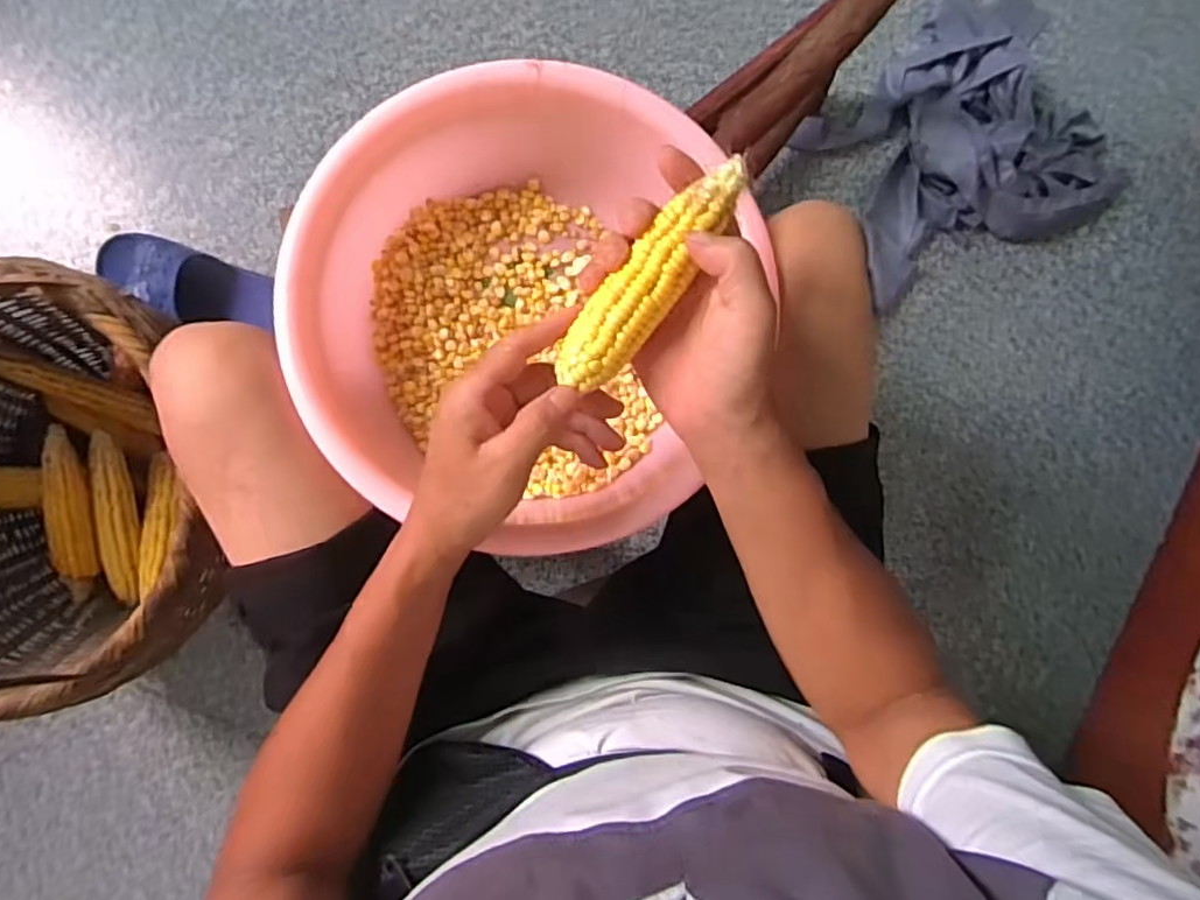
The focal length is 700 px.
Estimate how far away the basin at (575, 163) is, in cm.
49.5
